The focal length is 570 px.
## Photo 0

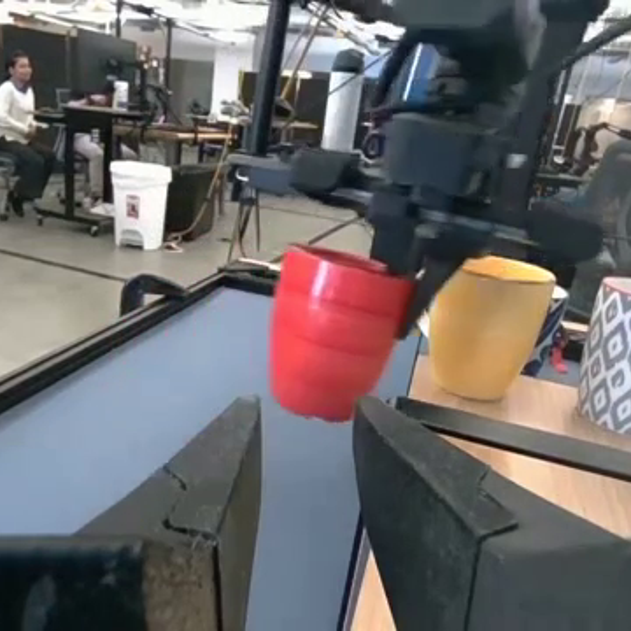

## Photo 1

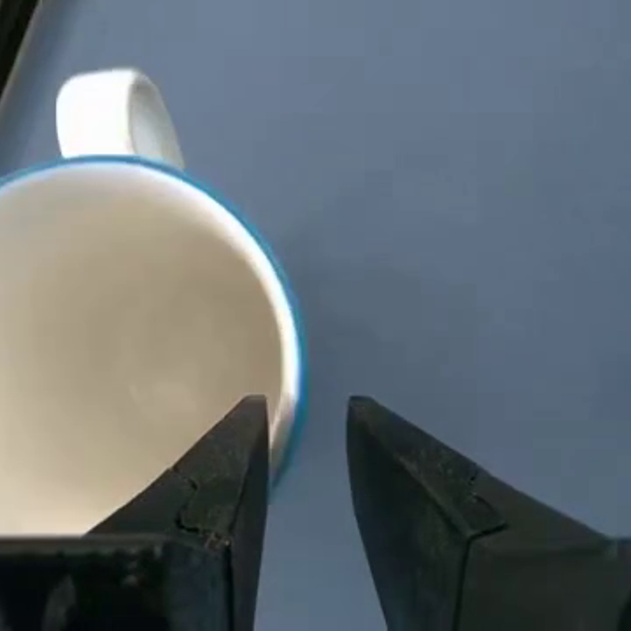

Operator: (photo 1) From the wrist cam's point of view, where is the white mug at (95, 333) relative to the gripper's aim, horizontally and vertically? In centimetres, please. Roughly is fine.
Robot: I'd say 5 centimeters left and 0 centimeters up.
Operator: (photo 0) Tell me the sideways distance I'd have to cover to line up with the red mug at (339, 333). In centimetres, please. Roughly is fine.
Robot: My estimate is 4 centimeters right.
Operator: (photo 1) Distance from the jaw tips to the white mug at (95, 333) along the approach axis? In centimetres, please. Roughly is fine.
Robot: 4 centimeters from the fingertips.
